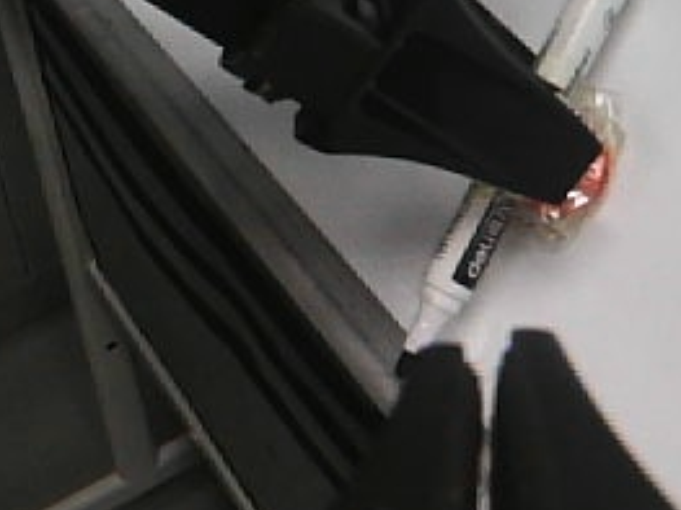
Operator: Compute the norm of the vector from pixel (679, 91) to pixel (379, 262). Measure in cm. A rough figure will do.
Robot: 11 centimeters
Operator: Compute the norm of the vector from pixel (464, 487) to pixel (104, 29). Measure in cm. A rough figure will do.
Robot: 43 centimeters
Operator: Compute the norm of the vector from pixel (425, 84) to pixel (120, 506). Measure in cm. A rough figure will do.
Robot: 114 centimeters
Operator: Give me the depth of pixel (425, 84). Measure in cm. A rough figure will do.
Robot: 30 centimeters
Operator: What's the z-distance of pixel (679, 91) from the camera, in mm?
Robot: 356 millimeters
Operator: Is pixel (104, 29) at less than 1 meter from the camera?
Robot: yes
